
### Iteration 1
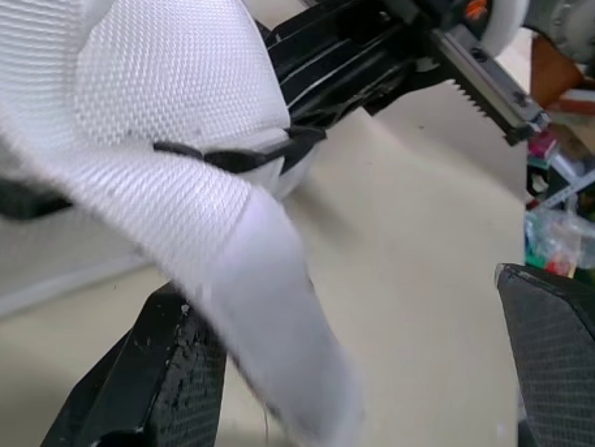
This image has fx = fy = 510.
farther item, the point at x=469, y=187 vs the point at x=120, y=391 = point at x=469, y=187
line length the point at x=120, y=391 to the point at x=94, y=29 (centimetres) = 5.9
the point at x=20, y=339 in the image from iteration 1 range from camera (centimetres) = 11.0
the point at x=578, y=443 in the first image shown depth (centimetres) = 6.8

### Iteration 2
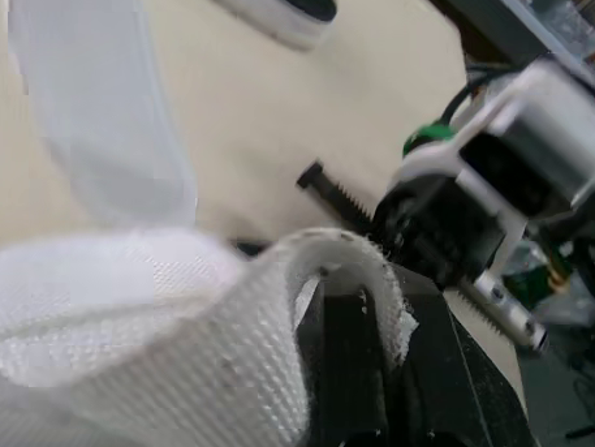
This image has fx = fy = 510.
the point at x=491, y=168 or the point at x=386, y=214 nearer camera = point at x=491, y=168
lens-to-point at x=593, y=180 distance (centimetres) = 15.8
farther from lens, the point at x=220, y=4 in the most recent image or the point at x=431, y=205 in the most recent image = point at x=220, y=4 in the most recent image
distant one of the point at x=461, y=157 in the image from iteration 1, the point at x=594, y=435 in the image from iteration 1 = point at x=461, y=157 in the image from iteration 1
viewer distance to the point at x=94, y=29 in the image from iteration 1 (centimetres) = 8.6
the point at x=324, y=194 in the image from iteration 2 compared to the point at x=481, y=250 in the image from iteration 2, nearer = point at x=481, y=250 in the image from iteration 2
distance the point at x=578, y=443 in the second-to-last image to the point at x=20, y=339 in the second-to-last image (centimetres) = 10.7
